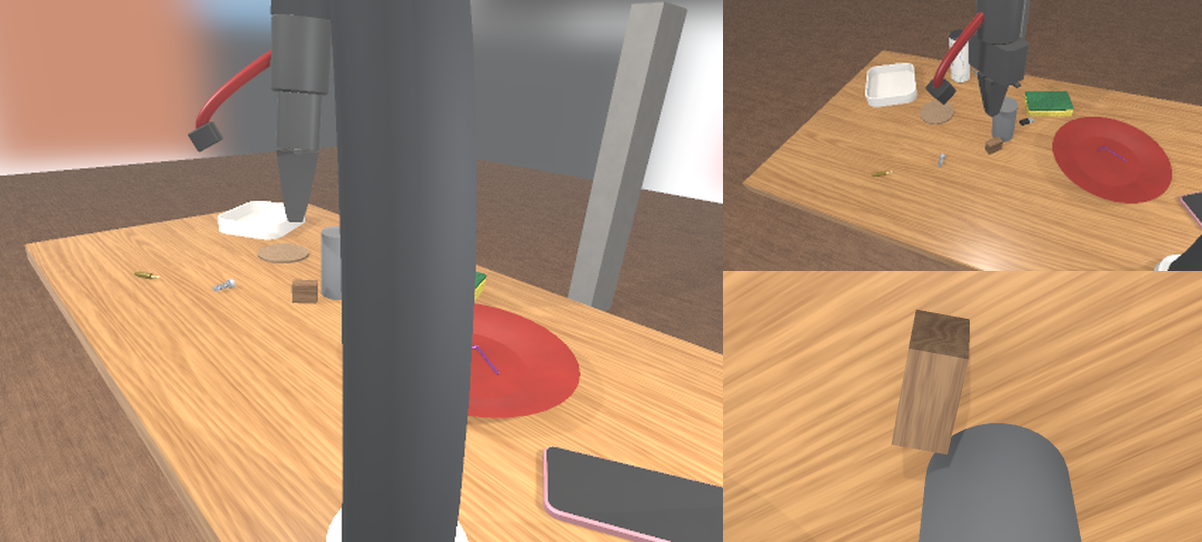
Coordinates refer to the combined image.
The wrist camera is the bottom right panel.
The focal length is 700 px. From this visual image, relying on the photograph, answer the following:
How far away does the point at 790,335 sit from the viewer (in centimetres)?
22.1

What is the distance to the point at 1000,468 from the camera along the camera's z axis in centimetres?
21.5

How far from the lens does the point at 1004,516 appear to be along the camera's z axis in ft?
0.645

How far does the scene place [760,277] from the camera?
21.0 cm

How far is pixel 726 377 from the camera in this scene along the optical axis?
0.229 m

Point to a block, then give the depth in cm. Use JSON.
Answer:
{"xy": [932, 382], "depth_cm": 19.8}

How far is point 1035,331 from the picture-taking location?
0.219m

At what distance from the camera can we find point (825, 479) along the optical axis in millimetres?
251

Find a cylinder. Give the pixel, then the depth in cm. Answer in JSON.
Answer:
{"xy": [1007, 531], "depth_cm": 19.1}

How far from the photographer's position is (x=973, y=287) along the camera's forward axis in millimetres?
211
